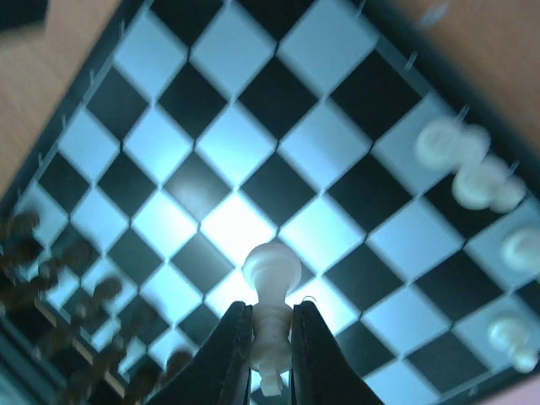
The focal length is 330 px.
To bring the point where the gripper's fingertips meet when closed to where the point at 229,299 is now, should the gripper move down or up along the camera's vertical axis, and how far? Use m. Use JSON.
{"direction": "down", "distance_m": 0.023}

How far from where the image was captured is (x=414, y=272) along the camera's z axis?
0.532 feet

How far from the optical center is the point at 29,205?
213 mm

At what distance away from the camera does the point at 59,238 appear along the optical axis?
0.213 m

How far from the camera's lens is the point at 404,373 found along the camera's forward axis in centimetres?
17.8

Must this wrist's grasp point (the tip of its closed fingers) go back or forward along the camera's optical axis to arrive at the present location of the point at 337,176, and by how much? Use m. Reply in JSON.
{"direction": "forward", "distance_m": 0.064}

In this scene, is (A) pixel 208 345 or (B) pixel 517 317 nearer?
(A) pixel 208 345

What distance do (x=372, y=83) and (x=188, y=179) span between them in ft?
0.340

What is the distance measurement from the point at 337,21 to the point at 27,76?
19.4cm

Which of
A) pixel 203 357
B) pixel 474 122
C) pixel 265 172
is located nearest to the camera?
pixel 203 357

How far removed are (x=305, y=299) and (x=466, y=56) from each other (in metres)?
0.141

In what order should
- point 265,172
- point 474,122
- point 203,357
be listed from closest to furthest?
point 203,357 < point 474,122 < point 265,172

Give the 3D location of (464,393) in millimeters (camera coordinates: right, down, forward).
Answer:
(103, 101, 173)

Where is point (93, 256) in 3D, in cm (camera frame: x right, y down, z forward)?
(-11.3, 3.5, 20.9)

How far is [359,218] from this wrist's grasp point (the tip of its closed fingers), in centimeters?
8.3

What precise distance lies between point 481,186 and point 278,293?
10.4 cm

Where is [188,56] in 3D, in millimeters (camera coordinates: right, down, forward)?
(-41, -72, 163)

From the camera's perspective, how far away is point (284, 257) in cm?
10.7

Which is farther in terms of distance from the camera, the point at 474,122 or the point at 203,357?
the point at 474,122

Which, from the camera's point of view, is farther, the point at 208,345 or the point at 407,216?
the point at 407,216

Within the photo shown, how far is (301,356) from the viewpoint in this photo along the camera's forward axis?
63 millimetres

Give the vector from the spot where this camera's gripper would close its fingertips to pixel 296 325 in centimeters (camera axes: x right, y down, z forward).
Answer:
(0.5, -0.6, -2.1)

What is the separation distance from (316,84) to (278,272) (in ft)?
0.300

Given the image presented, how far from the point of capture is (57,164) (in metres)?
0.199

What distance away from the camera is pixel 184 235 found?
189 millimetres

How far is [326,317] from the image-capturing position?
18.0cm

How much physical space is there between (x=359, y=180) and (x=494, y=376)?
12.3 cm
